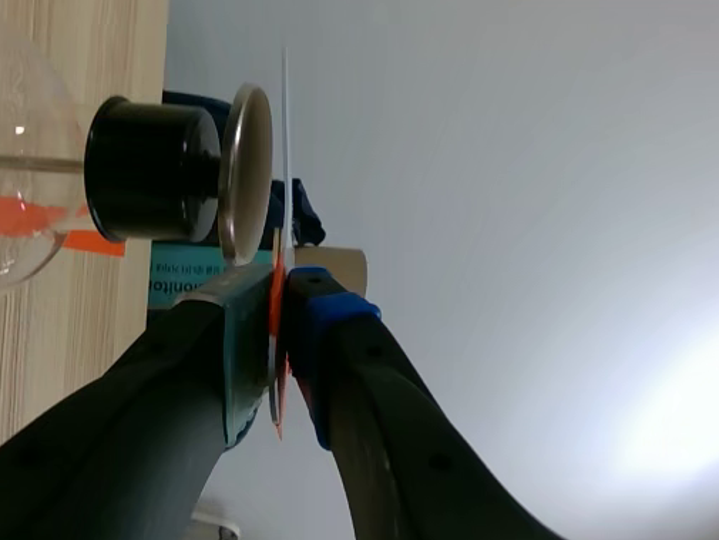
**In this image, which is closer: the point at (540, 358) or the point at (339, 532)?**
The point at (540, 358)

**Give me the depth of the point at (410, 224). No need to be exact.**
120 cm

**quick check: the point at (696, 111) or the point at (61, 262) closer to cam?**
The point at (61, 262)

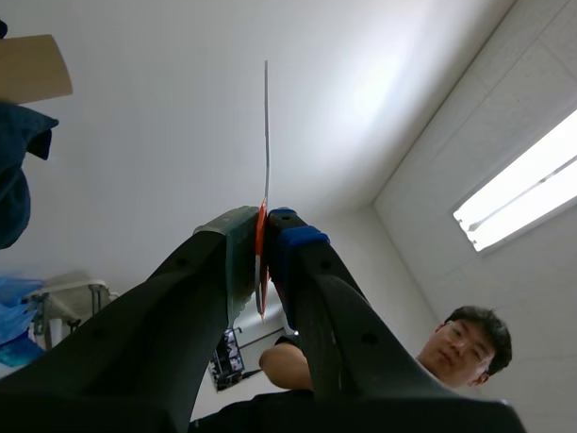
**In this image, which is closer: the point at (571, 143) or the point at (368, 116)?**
The point at (571, 143)

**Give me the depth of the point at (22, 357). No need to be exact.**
183 cm

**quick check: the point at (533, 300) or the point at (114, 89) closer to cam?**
The point at (114, 89)

